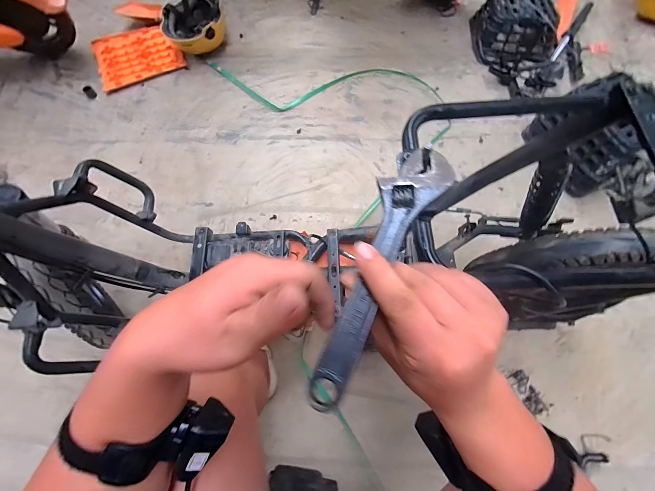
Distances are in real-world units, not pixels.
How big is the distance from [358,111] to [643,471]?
51.75 inches

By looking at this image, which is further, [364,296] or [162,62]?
[162,62]

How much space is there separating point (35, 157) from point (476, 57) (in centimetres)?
169.0

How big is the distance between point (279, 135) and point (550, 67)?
1.06 meters

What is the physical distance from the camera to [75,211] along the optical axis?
94.8cm

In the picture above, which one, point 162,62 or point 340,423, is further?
point 162,62

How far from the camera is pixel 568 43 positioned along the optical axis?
3.913ft

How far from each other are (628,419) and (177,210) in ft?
4.65

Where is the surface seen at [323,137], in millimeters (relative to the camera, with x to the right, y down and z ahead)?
(-14, -398, 1093)

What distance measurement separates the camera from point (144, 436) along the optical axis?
0.725 feet

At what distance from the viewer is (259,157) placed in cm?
105.6

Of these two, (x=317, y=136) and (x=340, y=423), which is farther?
(x=317, y=136)

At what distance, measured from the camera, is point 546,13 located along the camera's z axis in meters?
1.17

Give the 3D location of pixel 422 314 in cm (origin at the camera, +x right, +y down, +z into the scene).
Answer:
(5.8, 4.2, 18.2)

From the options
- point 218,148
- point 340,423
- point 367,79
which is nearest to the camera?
point 340,423

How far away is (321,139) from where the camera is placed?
3.531ft

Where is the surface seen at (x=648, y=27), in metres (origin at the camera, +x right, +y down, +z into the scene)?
(1.397, -0.949, 1.293)

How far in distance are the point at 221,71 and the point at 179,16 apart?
0.25 meters

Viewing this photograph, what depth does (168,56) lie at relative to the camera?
1.20 m

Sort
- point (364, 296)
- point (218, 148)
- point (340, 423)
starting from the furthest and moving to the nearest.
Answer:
point (218, 148)
point (340, 423)
point (364, 296)

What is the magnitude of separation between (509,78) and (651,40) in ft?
2.45

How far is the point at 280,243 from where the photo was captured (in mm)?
659

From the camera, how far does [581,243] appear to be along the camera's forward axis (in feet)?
1.64
